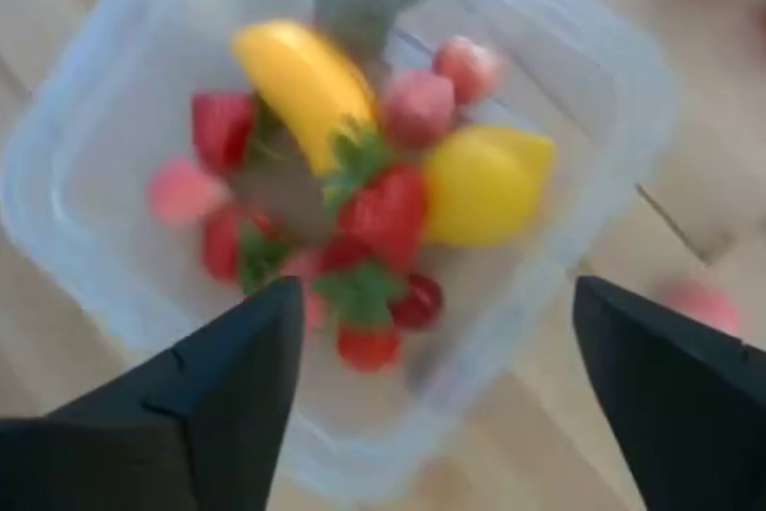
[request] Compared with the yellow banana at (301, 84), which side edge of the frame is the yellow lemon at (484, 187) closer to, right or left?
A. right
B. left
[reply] A.
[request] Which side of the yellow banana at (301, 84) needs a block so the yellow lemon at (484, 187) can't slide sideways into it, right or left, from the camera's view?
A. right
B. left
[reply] A.
